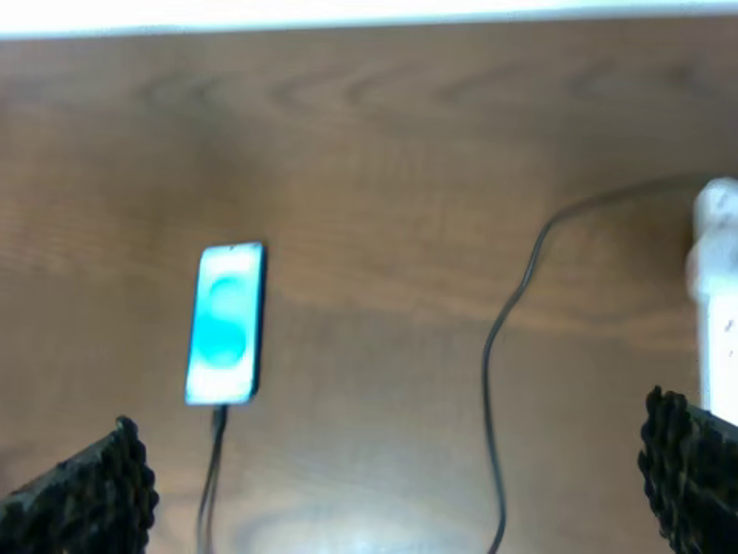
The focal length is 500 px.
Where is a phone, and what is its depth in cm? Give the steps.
Location: (225, 337)
Opposite edges: (219, 403), (234, 245)
Size in the image = sqrt((234 - 219)**2 + (403 - 245)**2) = 159 px
Physical size ~ 16.1 cm
Distance = focal length * physical size / size in the image = 500 * 16.1 / 159 = 50.6 cm
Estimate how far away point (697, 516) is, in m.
0.082
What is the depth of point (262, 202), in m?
0.548
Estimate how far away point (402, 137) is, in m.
0.533
